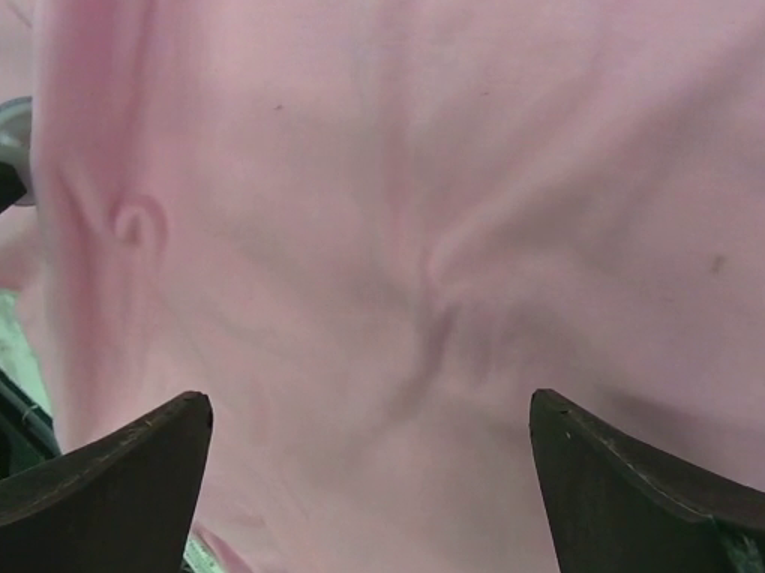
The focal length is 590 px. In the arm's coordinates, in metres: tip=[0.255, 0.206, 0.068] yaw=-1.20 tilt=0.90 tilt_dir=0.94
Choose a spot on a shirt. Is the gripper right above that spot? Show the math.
Shirt: pixel (477, 191)
Where the gripper would land: (460, 367)
Gap right in the picture: about 0.007 m
Gap up in the picture: about 0.055 m
Picture right, in the arm's axes = (cos(yaw), sin(yaw)) = (cos(-1.20), sin(-1.20)) = (0.362, -0.932)
Picture up, in the arm's axes = (-sin(yaw), cos(yaw)) = (0.932, 0.362)
Move = gap right * picture right + gap up * picture up = 0.007 * (0.362, -0.932) + 0.055 * (0.932, 0.362) = (0.054, 0.013) m
Goal = tip + move = (0.255, 0.206) + (0.054, 0.013) = (0.309, 0.219) m
Length of the move = sqrt(0.054^2 + 0.013^2) = 0.056 m
Lined up (within 0.02 m)? 0.056 >= 0.02, so no
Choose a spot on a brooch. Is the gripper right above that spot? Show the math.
Brooch: pixel (3, 132)
Where the gripper would land: (460, 367)
Gap right in the picture: about -0.150 m
Gap up in the picture: about 0.082 m
Picture right, in the arm's axes = (cos(yaw), sin(yaw)) = (cos(-1.20), sin(-1.20)) = (0.362, -0.932)
Picture up, in the arm's axes = (-sin(yaw), cos(yaw)) = (0.932, 0.362)
Move = gap right * picture right + gap up * picture up = -0.150 * (0.362, -0.932) + 0.082 * (0.932, 0.362) = (0.022, 0.169) m
Goal = tip + move = (0.255, 0.206) + (0.022, 0.169) = (0.277, 0.375) m
Length of the move = sqrt(0.022^2 + 0.169^2) = 0.170 m
Lined up (within 0.02 m)? 0.170 >= 0.02, so no
